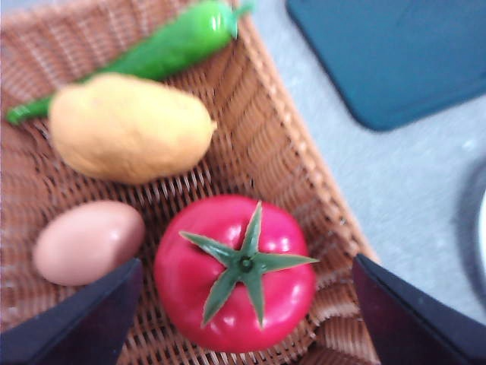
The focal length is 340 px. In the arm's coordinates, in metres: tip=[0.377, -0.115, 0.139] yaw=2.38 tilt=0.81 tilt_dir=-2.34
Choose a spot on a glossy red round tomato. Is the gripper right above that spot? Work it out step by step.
Glossy red round tomato: pixel (236, 274)
Going straight down, the gripper lands at: (251, 281)
Error right in the image ≈ -0.007 m
Error up in the image ≈ 0.003 m
Image right, in the arm's axes = (cos(yaw), sin(yaw)) = (cos(2.38), sin(2.38)) = (-0.724, 0.690)
Image up, in the arm's axes = (-sin(yaw), cos(yaw)) = (-0.690, -0.724)
Move = error right · image right + error up · image up = -0.007 · (-0.724, 0.690) + 0.003 · (-0.690, -0.724) = (0.003, -0.007) m
Goal = tip + move = (0.377, -0.115) + (0.003, -0.007) = (0.380, -0.122) m
Distance to move = √(0.003² + (-0.007)²) = 0.008 m
Lined up (within 0.02 m)? 0.008 < 0.02, so yes
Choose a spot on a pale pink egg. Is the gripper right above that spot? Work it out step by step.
Pale pink egg: pixel (87, 242)
Going straight down, the gripper lands at: (251, 281)
Error right in the image ≈ -0.088 m
Error up in the image ≈ 0.026 m
Image right, in the arm's axes = (cos(yaw), sin(yaw)) = (cos(2.38), sin(2.38)) = (-0.724, 0.690)
Image up, in the arm's axes = (-sin(yaw), cos(yaw)) = (-0.690, -0.724)
Move = error right · image right + error up · image up = -0.088 · (-0.724, 0.690) + 0.026 · (-0.690, -0.724) = (0.046, -0.080) m
Goal = tip + move = (0.377, -0.115) + (0.046, -0.080) = (0.423, -0.195) m
Distance to move = √(0.046² + (-0.080)²) = 0.092 m
Lined up (within 0.02 m)? 0.092 ≥ 0.02, so no
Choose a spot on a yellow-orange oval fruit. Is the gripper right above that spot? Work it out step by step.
Yellow-orange oval fruit: pixel (128, 127)
Going straight down, the gripper lands at: (251, 281)
Error right in the image ≈ -0.068 m
Error up in the image ≈ 0.084 m
Image right, in the arm's axes = (cos(yaw), sin(yaw)) = (cos(2.38), sin(2.38)) = (-0.724, 0.690)
Image up, in the arm's axes = (-sin(yaw), cos(yaw)) = (-0.690, -0.724)
Move = error right · image right + error up · image up = -0.068 · (-0.724, 0.690) + 0.084 · (-0.690, -0.724) = (-0.009, -0.108) m
Goal = tip + move = (0.377, -0.115) + (-0.009, -0.108) = (0.368, -0.223) m
Distance to move = √((-0.009)² + (-0.108)²) = 0.108 m
Lined up (within 0.02 m)? 0.108 ≥ 0.02, so no
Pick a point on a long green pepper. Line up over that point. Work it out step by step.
Long green pepper: pixel (163, 49)
Going straight down, the gripper lands at: (251, 281)
Error right in the image ≈ -0.057 m
Error up in the image ≈ 0.151 m
Image right, in the arm's axes = (cos(yaw), sin(yaw)) = (cos(2.38), sin(2.38)) = (-0.724, 0.690)
Image up, in the arm's axes = (-sin(yaw), cos(yaw)) = (-0.690, -0.724)
Move = error right · image right + error up · image up = -0.057 · (-0.724, 0.690) + 0.151 · (-0.690, -0.724) = (-0.063, -0.149) m
Goal = tip + move = (0.377, -0.115) + (-0.063, -0.149) = (0.314, -0.264) m
Distance to move = √((-0.063)² + (-0.149)²) = 0.162 m
Lined up already (within 0.02 m)? 0.162 ≥ 0.02, so no
